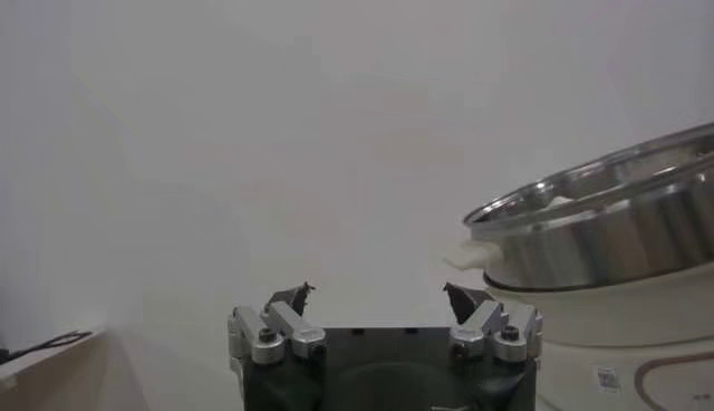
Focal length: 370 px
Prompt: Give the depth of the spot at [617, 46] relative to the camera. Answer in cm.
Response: About 59.3 centimeters.

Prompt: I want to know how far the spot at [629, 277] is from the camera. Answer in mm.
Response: About 286 millimeters.

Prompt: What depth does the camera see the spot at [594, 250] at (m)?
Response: About 0.297 meters.

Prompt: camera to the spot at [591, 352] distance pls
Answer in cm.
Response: About 32.5 centimeters.

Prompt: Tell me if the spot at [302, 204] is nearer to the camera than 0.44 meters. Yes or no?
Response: No.

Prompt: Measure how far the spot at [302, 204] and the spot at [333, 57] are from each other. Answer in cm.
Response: About 26.3 centimeters.

